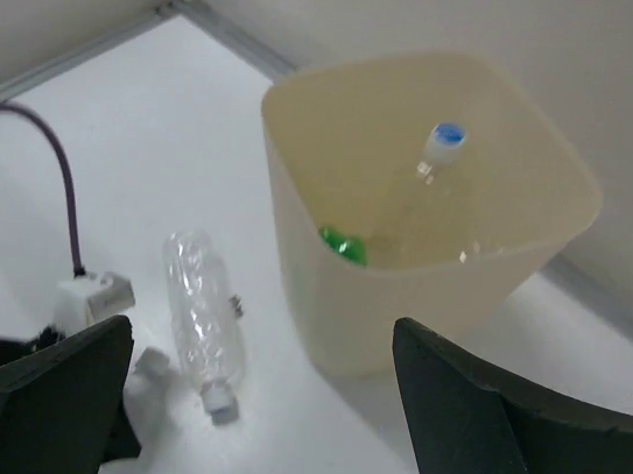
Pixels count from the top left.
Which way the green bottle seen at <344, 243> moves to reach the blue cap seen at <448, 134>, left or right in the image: right.
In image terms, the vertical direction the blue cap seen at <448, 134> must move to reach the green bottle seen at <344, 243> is down.
